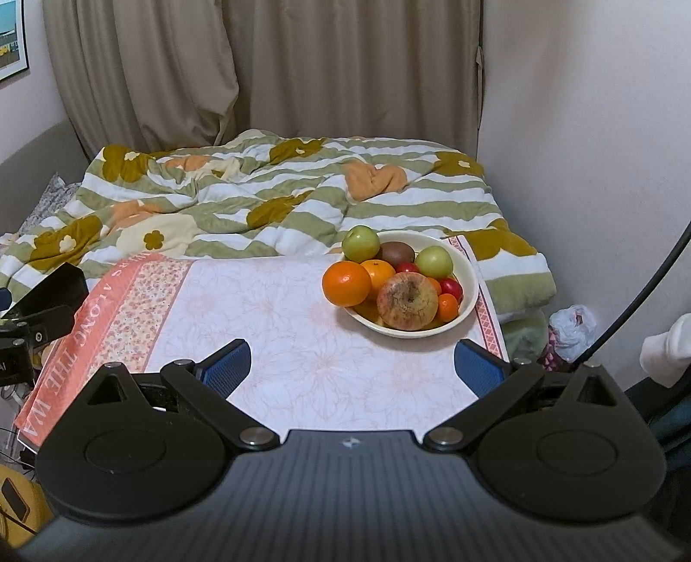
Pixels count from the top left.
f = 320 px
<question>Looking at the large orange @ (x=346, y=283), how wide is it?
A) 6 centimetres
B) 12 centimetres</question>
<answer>A</answer>
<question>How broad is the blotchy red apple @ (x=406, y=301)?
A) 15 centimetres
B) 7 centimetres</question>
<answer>B</answer>
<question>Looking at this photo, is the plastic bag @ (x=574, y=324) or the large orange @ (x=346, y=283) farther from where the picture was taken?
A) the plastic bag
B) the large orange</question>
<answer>A</answer>
